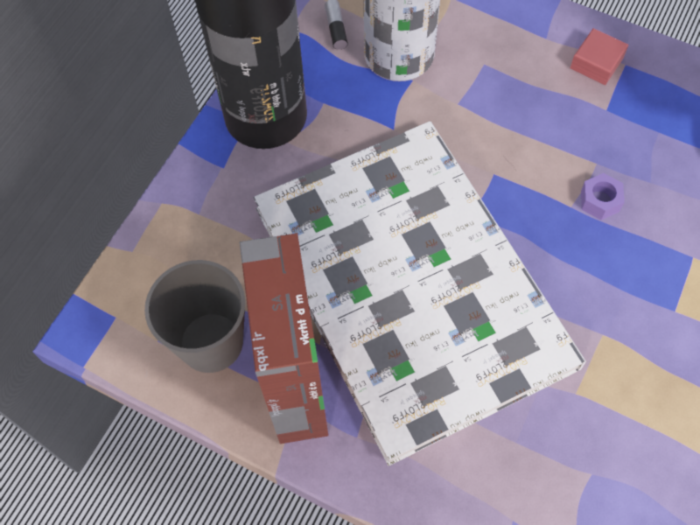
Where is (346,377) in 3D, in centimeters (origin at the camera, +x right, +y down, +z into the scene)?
(-0.2, 8.8, 69.2)

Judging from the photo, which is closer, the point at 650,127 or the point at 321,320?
the point at 321,320

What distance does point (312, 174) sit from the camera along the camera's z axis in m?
0.772

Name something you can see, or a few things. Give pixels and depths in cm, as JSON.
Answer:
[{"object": "cup", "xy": [198, 314], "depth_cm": 73.0}, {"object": "battery", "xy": [336, 24], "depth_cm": 85.0}]

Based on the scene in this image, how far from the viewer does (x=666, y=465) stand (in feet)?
2.225

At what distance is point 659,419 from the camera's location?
0.694m

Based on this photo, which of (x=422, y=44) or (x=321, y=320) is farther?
(x=422, y=44)

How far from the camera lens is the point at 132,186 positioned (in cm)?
137.0

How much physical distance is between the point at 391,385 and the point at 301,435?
78 mm

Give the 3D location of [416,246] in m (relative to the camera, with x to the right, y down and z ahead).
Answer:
(0.054, -0.013, 0.740)

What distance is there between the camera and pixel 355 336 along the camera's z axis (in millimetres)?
707

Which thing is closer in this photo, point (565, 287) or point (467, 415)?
point (467, 415)

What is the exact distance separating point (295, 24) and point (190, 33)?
57.20 inches

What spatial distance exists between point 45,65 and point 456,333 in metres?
0.626

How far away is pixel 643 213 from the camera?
0.772m

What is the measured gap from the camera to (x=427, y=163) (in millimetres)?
775

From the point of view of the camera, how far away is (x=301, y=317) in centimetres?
55.3

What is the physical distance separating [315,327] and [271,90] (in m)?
0.196
